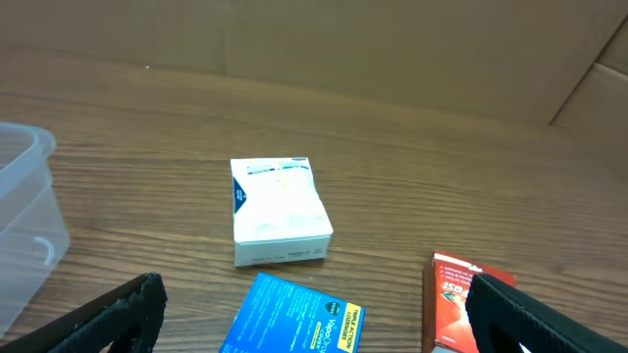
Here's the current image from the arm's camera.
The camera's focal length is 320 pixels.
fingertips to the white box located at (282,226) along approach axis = 147 mm.
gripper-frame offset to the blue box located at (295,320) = Left 11 mm, then down 102 mm, then forward 79 mm.
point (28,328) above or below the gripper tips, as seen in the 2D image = Below.
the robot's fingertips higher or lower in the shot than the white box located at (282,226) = Lower.
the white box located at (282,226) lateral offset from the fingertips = Left 25 mm.
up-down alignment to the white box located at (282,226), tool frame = Down 74 mm.
